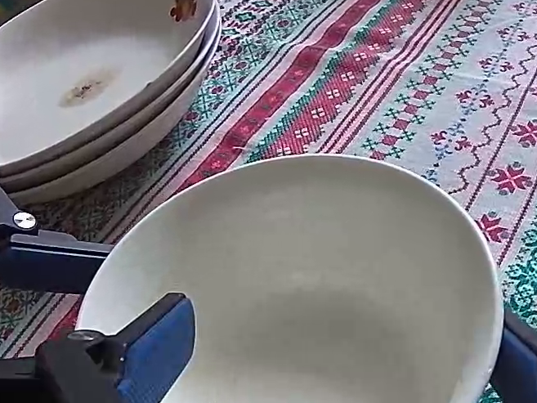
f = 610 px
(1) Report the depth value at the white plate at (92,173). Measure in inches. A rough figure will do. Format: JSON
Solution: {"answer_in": 10}
